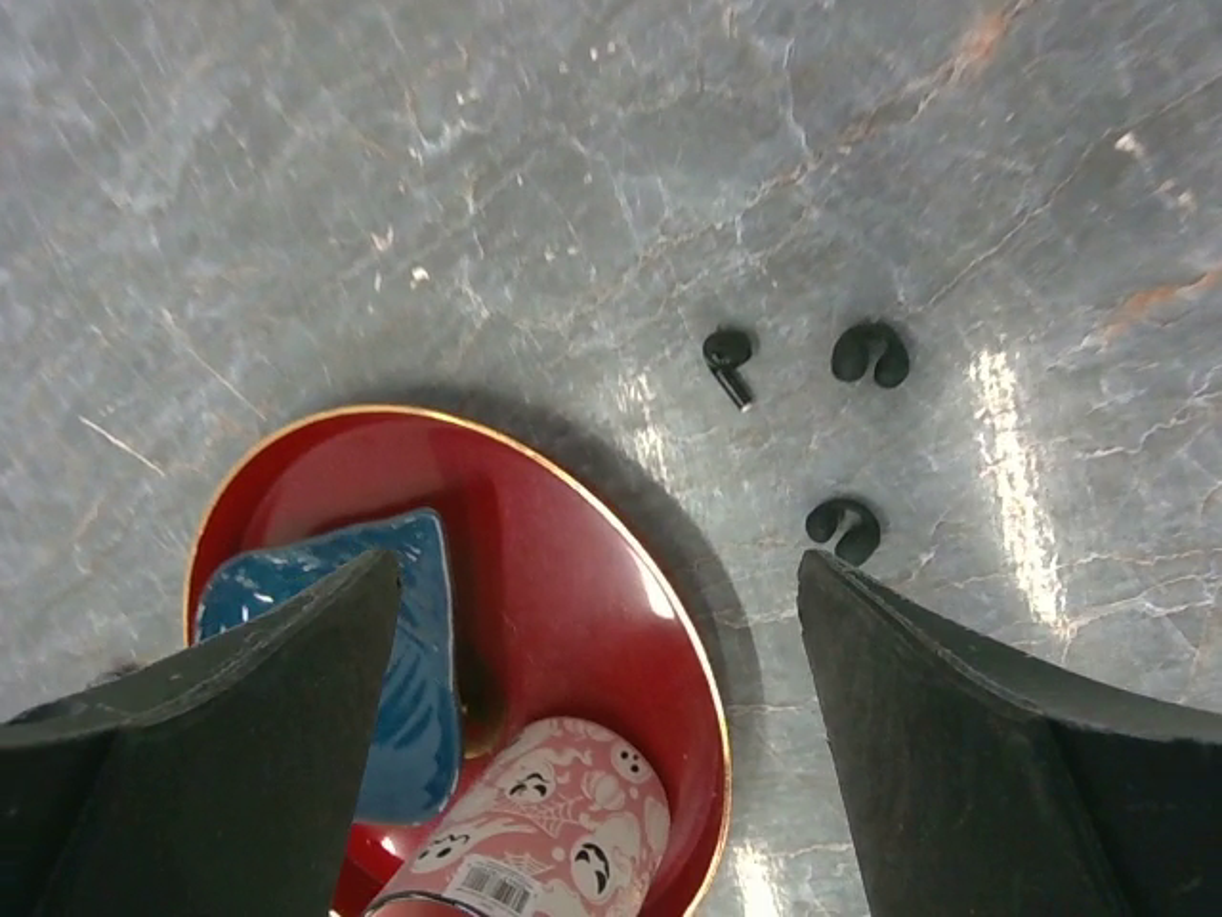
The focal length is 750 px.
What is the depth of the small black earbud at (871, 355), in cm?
26.4
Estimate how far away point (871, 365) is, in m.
0.271
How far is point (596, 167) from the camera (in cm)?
29.3
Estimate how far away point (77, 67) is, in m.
0.378
